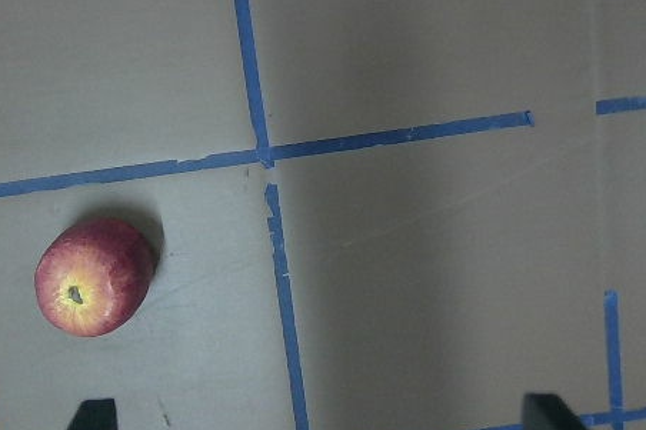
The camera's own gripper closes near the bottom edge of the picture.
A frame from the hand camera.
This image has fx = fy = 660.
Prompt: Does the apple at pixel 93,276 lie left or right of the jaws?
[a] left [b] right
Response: a

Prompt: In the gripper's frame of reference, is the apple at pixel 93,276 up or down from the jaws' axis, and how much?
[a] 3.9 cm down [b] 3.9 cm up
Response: a

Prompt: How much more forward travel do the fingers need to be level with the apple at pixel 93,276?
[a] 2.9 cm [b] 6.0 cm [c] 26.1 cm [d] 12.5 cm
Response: c

